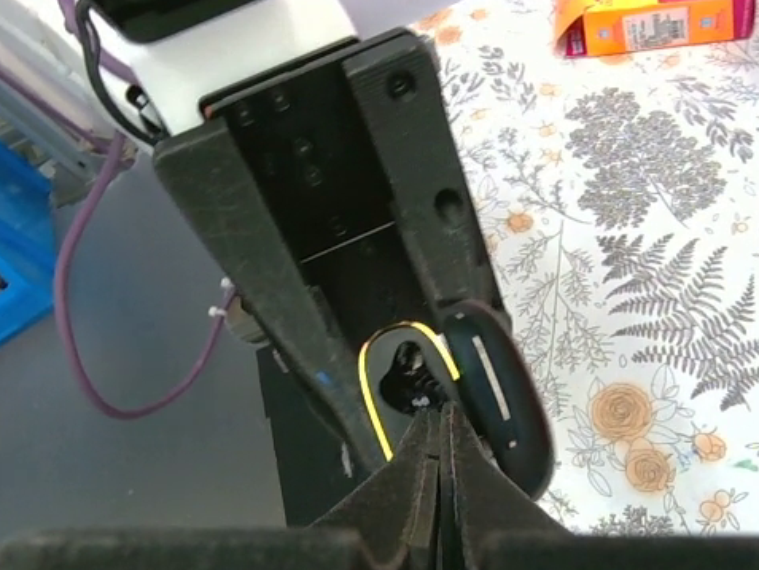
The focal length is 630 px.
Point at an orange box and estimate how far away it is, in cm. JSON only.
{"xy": [611, 13], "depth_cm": 50.8}
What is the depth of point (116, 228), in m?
0.651
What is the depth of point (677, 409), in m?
0.398
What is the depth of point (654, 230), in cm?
45.7
